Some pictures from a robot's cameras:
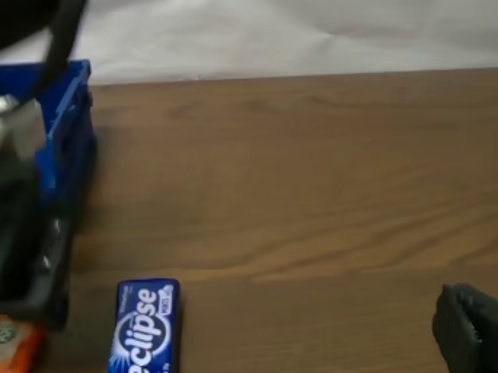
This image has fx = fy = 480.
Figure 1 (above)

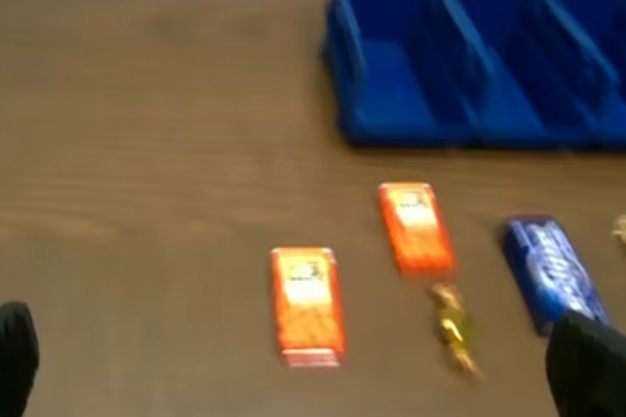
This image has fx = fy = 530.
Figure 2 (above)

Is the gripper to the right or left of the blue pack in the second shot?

left

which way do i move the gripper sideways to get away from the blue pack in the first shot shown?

right

